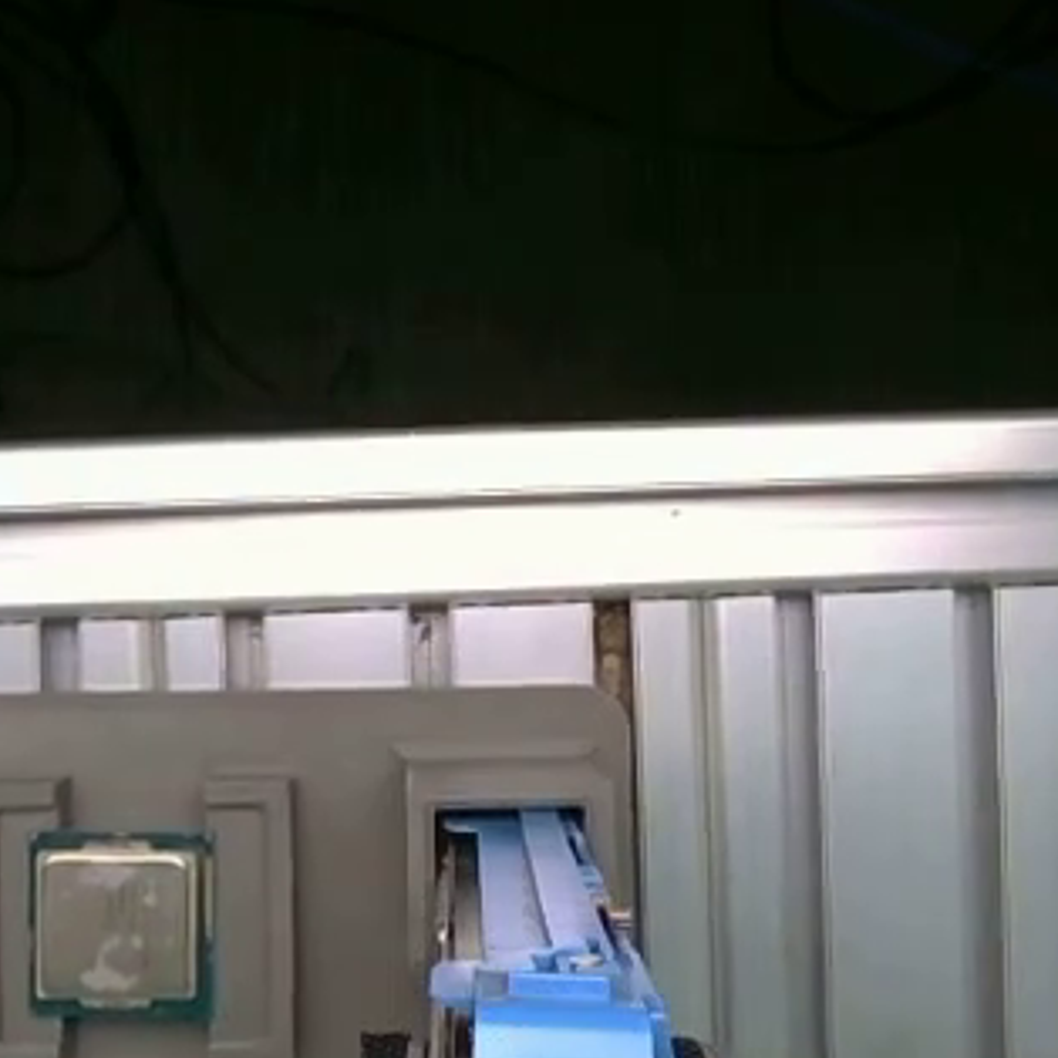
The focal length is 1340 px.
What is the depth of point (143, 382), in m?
1.111
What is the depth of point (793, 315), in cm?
112.3
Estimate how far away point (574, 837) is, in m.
0.225
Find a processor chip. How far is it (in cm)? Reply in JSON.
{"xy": [119, 901], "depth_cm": 26.7}
